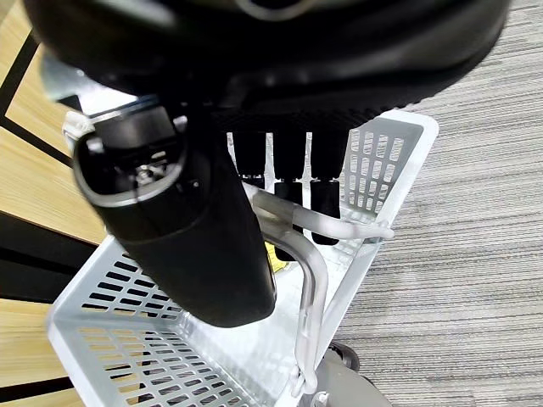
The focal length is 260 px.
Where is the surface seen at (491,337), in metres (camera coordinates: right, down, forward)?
(0.422, 0.239, 0.485)

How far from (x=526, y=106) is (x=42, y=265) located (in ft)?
3.494

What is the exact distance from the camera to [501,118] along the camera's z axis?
25.30 inches

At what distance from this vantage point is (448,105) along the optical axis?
692 millimetres

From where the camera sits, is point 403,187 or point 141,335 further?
point 141,335

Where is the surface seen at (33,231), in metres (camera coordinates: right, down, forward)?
(-0.329, 0.028, 0.352)

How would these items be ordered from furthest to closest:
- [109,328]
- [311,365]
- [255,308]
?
1. [109,328]
2. [311,365]
3. [255,308]

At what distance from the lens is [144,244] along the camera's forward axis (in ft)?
0.202

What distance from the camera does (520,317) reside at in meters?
0.484

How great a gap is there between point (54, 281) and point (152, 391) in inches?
9.37

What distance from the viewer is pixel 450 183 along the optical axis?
0.610 metres

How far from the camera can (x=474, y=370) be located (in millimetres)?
473

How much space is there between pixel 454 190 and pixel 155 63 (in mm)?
718

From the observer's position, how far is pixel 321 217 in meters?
0.109

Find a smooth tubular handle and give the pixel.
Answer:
[316,279]

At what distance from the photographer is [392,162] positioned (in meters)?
0.278

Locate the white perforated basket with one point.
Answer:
(109,340)

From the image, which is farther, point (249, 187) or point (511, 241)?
point (511, 241)

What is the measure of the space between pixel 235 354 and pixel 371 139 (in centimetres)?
33.4
